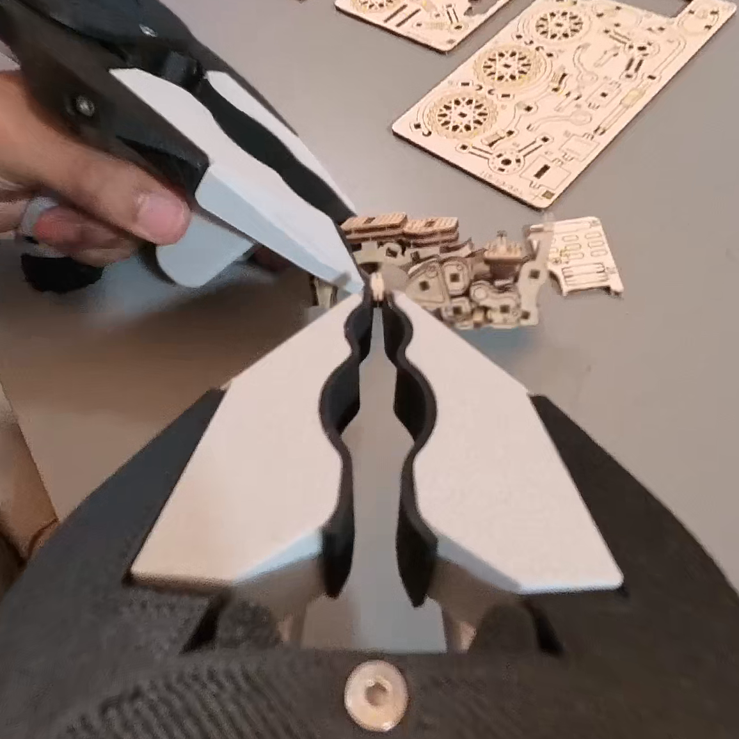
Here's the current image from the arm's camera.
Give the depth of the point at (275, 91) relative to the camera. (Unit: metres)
Depth: 0.280 metres.
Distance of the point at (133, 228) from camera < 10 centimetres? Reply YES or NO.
NO
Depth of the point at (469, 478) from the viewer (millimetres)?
Looks like 79 millimetres.
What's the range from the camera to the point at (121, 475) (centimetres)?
Depth: 8.0 centimetres.
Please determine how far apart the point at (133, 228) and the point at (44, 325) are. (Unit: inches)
Looks like 3.6 inches.
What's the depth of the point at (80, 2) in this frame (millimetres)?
Estimated at 158 millimetres.
